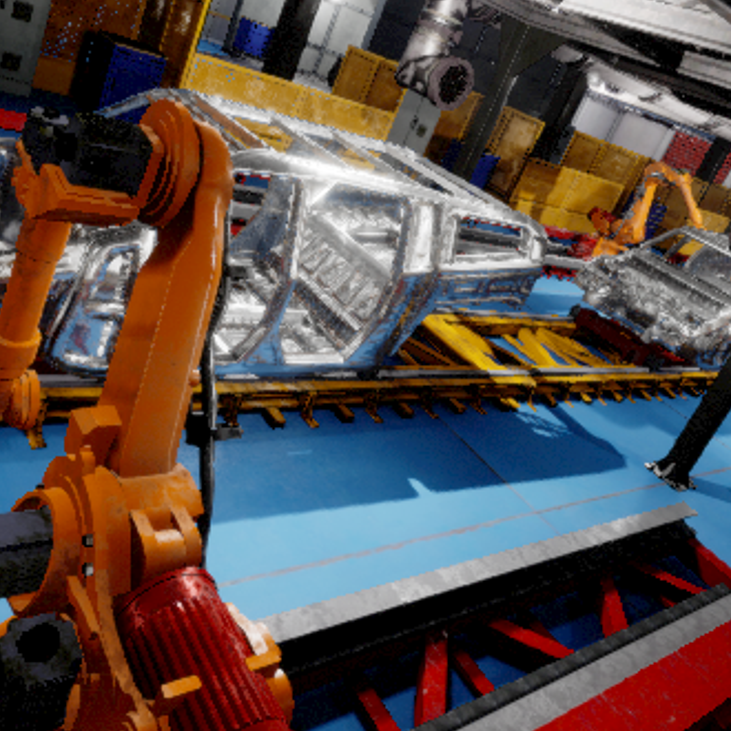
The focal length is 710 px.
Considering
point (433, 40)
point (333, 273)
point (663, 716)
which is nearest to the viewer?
point (663, 716)

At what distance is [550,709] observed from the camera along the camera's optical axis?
11.0 feet

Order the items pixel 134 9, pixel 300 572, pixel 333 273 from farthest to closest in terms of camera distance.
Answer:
pixel 134 9, pixel 333 273, pixel 300 572

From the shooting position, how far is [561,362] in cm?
869

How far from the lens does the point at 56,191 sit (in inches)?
78.5

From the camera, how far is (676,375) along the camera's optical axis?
9.28 m

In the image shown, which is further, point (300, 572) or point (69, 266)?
point (300, 572)

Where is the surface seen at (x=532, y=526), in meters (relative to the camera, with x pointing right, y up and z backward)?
(1.17, -1.09, -5.33)

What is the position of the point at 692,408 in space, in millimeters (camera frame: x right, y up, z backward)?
(3990, -457, -9083)

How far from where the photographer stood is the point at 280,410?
17.3 feet

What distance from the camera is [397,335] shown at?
5.21m

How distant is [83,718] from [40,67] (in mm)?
10796

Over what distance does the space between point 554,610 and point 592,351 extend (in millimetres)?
5541

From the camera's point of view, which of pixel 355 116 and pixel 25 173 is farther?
pixel 355 116

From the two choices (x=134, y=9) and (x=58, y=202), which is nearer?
(x=58, y=202)

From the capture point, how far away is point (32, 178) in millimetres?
2170

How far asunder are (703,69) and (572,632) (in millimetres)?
5211

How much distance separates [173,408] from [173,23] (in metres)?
9.53

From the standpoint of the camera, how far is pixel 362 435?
5.44 m

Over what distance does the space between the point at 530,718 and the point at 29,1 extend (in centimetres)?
1010

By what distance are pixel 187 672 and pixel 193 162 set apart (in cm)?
136

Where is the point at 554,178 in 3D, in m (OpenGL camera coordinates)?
(4.25, 4.29, -15.76)

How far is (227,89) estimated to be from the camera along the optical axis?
32.8 feet
